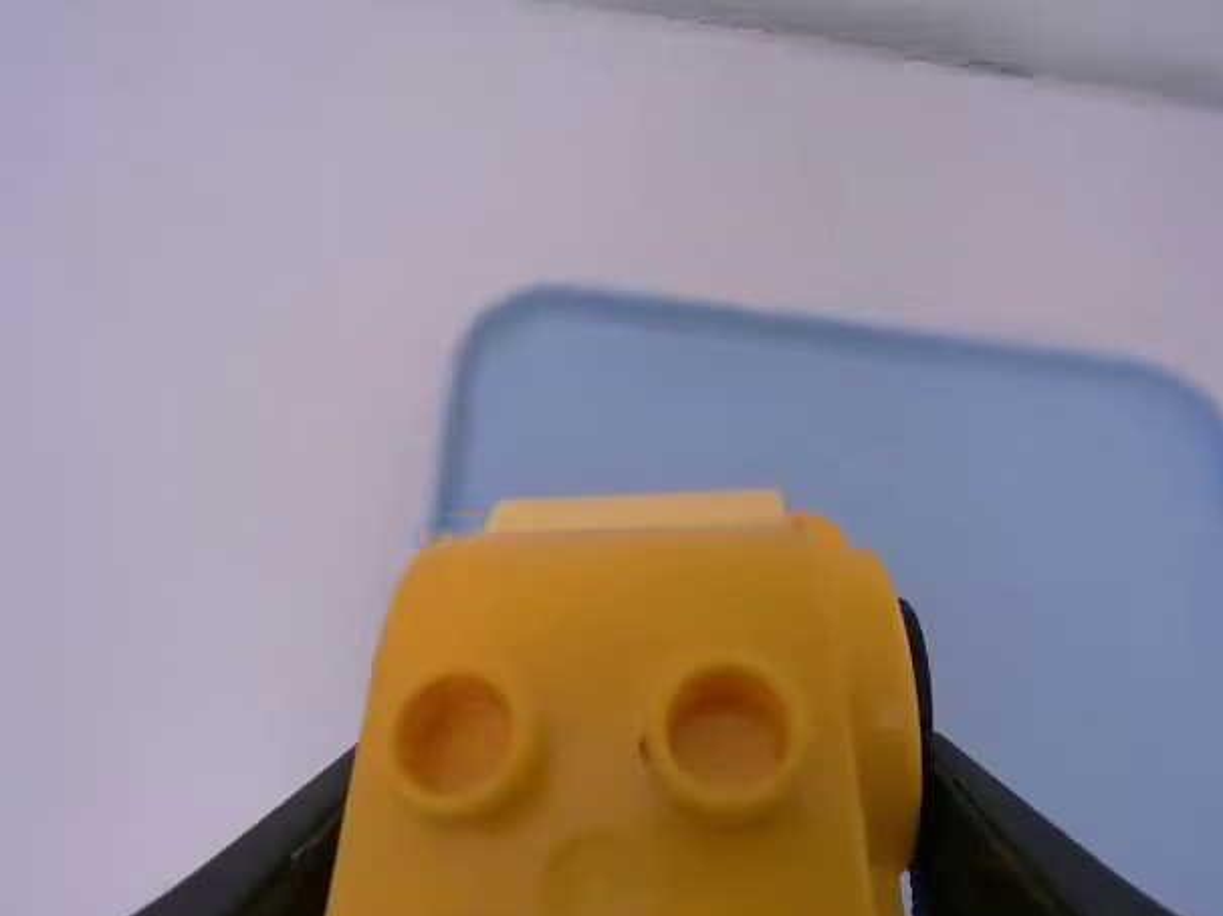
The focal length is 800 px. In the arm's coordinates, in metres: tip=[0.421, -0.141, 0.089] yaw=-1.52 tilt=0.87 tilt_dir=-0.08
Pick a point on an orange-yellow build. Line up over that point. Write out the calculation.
Orange-yellow build: pixel (588, 775)
Going straight down, the gripper lands at: (654, 783)
Offset right in the picture ≈ -0.010 m
Offset up in the picture ≈ 0.000 m
Picture right, in the arm's axes = (cos(yaw), sin(yaw)) = (cos(-1.52), sin(-1.52)) = (0.051, -0.999)
Picture up, in the arm's axes = (-sin(yaw), cos(yaw)) = (0.999, 0.051)
Move = offset right × picture right + offset up × picture up = -0.010 × (0.051, -0.999) + 0.000 × (0.999, 0.051) = (-0.001, 0.010) m
Target = tip + move = (0.421, -0.141) + (-0.001, 0.010) = (0.420, -0.131) m
Distance to move = √((-0.001)² + 0.010²) = 0.010 m
Lined up already (within 0.02 m)? 0.010 < 0.02, so yes
